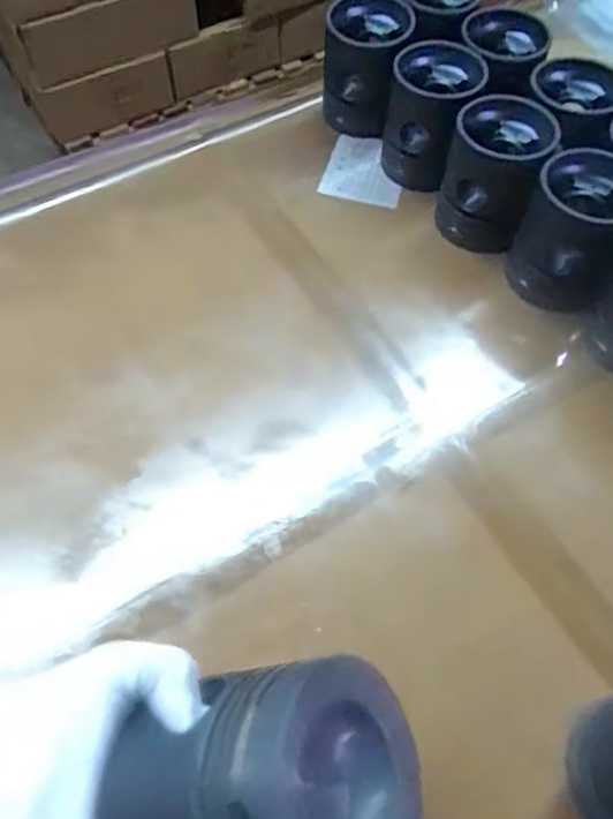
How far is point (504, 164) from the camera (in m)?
0.582
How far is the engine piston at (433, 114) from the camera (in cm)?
67.1
